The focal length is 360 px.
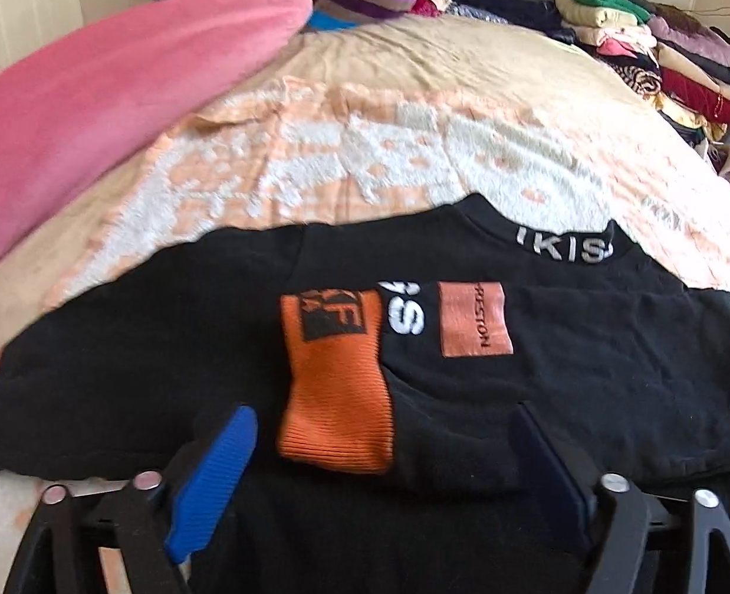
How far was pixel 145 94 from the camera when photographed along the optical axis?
34.4cm

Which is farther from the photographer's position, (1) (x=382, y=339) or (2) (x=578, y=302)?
(2) (x=578, y=302)

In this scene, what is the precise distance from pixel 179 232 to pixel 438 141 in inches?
10.51

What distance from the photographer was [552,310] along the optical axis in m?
0.198

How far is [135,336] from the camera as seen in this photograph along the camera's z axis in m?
0.185

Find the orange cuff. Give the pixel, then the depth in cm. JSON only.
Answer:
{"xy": [335, 403], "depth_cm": 15.3}

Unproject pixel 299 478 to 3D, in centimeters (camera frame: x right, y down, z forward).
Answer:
(-2.9, 7.9, 14.3)

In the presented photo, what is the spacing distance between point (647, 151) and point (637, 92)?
1009 millimetres

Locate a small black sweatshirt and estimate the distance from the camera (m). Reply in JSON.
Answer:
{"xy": [556, 385], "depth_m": 0.175}

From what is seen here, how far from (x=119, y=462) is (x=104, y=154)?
1.206ft

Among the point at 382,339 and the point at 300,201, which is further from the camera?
the point at 300,201

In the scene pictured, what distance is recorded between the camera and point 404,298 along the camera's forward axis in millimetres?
184

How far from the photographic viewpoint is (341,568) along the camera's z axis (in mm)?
120

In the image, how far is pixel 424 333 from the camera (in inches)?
7.24

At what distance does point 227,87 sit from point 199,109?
7.3cm

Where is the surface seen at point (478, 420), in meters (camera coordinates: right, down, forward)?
(0.054, 0.058, 0.159)

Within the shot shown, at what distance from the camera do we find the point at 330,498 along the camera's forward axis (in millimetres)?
140

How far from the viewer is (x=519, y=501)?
139 millimetres

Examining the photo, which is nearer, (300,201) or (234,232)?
(234,232)
